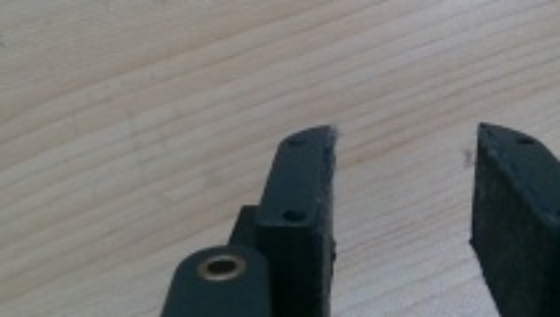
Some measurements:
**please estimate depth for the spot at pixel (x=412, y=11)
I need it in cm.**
22 cm

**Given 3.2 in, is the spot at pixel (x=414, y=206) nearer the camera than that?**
no

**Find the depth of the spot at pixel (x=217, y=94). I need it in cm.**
21 cm

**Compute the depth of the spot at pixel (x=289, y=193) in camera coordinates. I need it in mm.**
85 mm

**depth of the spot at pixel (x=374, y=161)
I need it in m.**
0.19 m

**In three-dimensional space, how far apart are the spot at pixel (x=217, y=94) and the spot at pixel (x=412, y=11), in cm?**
8 cm

